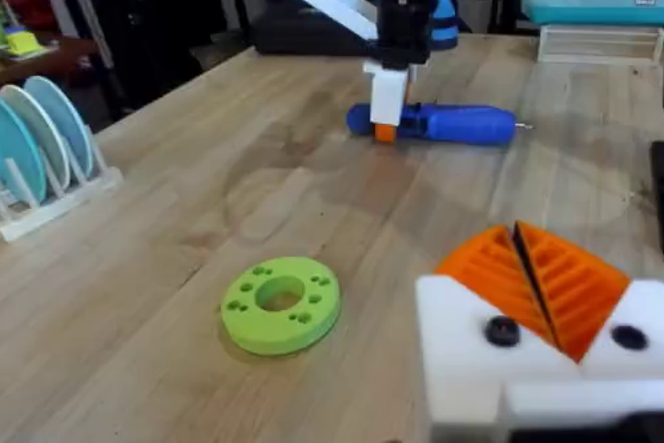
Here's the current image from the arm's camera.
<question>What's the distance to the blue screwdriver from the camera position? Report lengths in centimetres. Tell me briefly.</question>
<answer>Close to 56.1 cm.</answer>
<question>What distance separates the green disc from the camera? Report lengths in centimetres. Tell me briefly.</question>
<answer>Around 38.5 cm.</answer>
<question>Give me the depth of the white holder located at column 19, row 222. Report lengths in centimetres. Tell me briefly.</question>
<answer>Somewhere near 47.6 cm.</answer>
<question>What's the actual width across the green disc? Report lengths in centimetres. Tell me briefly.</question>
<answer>About 8.5 cm across.</answer>
